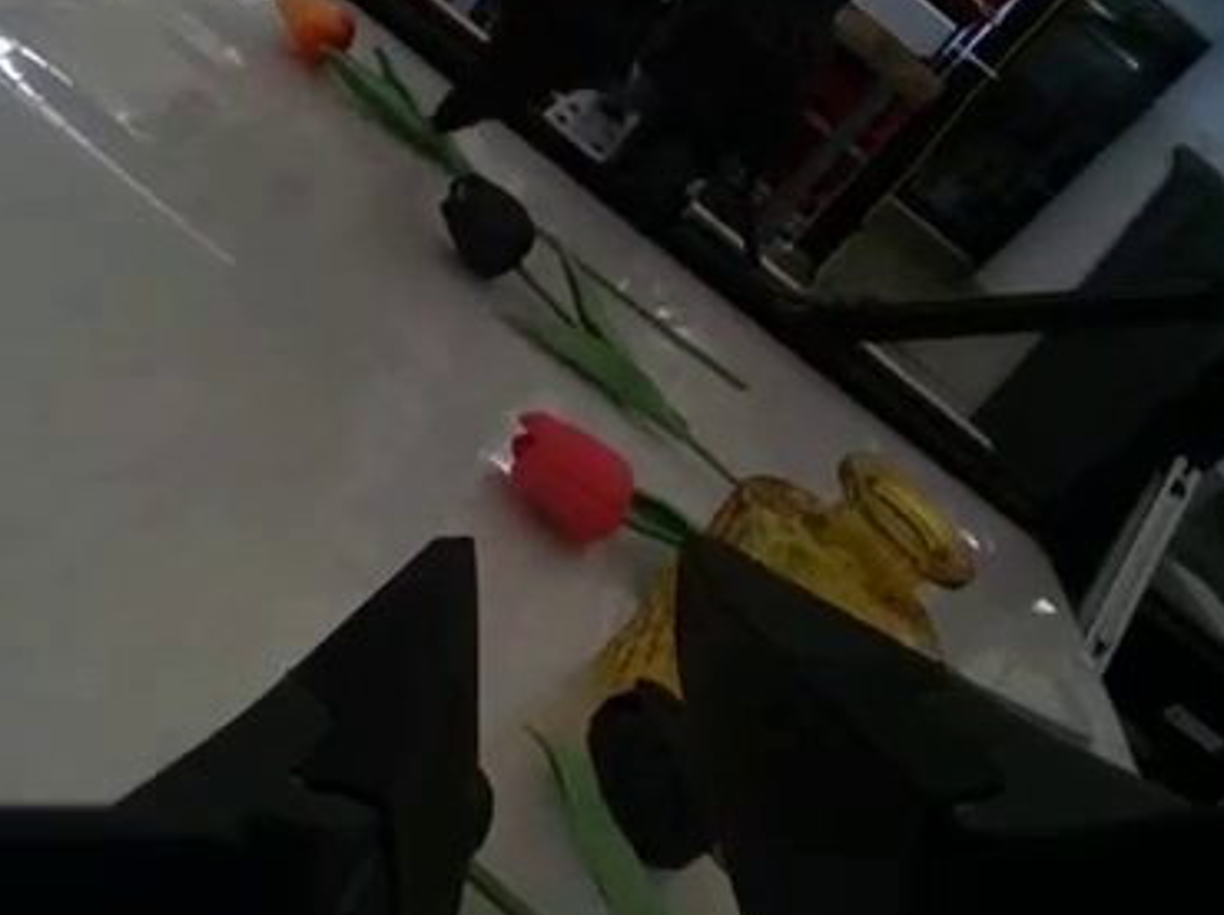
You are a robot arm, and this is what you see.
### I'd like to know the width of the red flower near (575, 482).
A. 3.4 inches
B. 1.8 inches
B

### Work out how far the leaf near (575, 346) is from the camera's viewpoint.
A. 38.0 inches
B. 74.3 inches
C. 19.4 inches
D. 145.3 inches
C

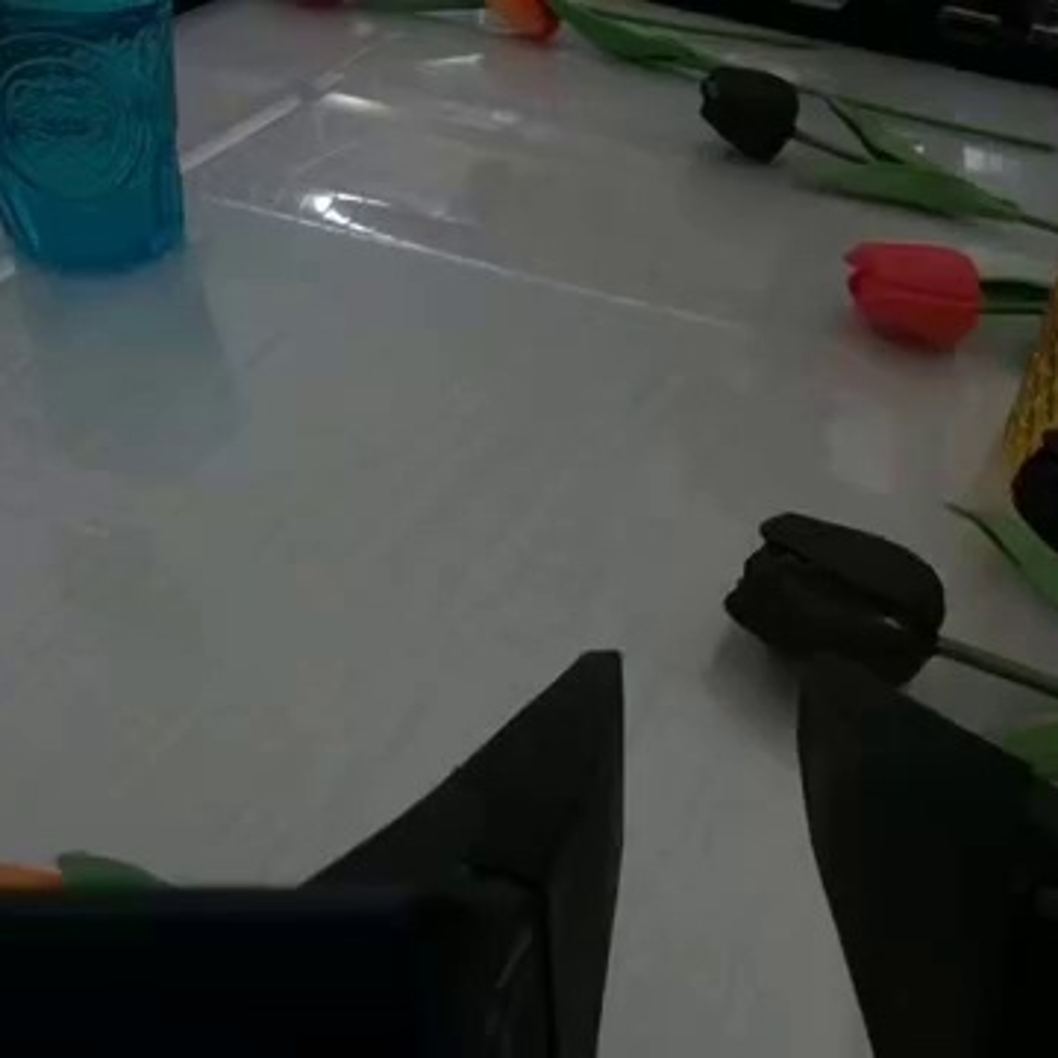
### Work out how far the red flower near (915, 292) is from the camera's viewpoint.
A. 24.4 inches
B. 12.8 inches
B

